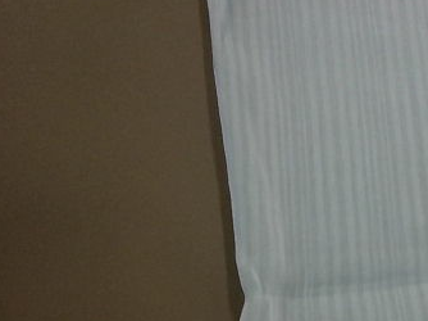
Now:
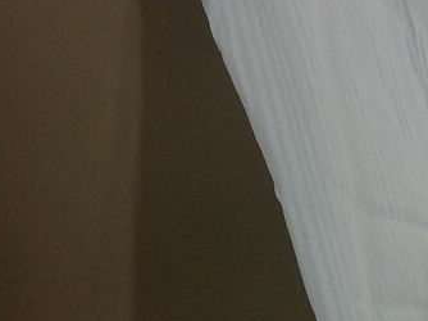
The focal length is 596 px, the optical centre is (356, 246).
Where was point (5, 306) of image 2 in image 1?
out of view
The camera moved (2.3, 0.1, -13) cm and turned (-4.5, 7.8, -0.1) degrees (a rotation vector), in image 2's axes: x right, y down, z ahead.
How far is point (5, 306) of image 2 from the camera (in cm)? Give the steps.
Same point in image 1: out of view, so can't triangulate
Estimated depth ≈ 31.6 cm
